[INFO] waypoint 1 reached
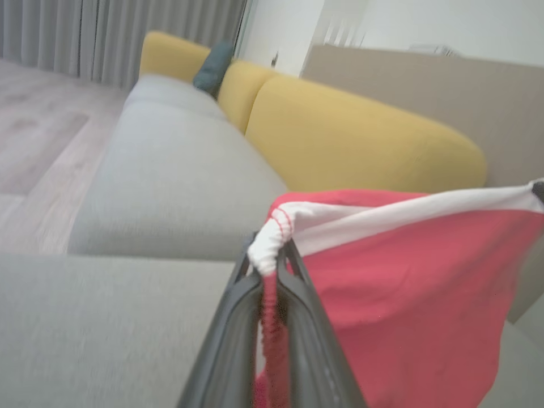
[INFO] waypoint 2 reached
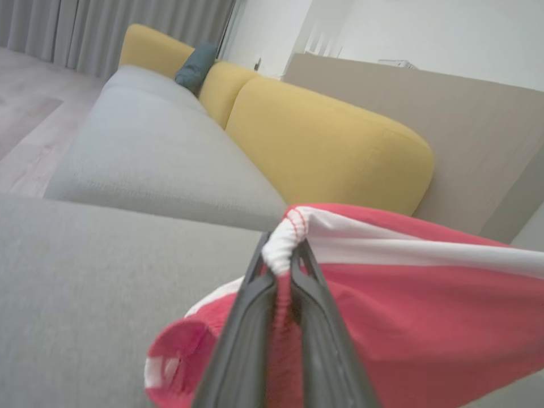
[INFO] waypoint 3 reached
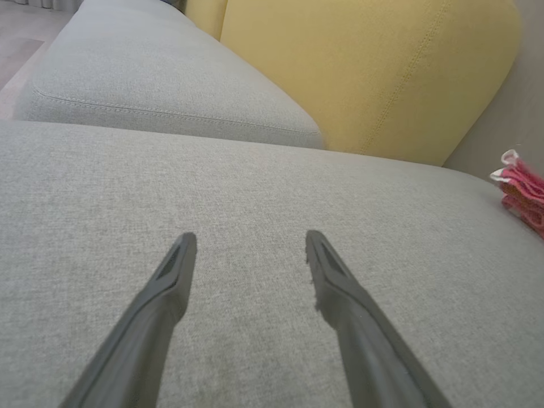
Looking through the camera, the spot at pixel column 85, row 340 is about 10 centimeters away.
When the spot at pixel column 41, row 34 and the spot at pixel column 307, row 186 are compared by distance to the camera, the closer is the spot at pixel column 307, row 186.
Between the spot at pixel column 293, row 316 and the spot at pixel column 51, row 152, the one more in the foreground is the spot at pixel column 293, row 316.
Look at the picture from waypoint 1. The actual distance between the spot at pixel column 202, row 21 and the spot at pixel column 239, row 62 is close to 160 centimeters.
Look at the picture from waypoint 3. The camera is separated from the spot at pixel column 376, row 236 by 22 centimeters.
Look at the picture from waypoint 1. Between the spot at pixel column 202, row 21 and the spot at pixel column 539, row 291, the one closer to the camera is the spot at pixel column 539, row 291.
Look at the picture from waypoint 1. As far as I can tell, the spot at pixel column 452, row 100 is 87 centimeters from the camera.
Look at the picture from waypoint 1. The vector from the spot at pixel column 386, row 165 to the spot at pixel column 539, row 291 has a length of 62 centimeters.
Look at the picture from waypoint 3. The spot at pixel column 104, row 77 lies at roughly 42 centimeters from the camera.
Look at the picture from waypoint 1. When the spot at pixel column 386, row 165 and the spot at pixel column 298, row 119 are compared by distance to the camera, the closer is the spot at pixel column 386, row 165.
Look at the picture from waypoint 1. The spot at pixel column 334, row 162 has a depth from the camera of 82 centimeters.
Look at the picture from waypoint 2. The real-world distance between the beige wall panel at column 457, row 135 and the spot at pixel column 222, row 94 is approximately 140 centimeters.
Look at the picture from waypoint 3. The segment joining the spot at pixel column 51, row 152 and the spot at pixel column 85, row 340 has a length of 16 centimeters.
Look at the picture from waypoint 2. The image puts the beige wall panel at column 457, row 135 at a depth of 82 centimeters.
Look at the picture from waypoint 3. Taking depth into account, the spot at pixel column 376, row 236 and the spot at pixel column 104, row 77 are 45 centimeters apart.
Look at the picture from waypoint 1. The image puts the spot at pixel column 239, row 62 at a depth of 209 centimeters.
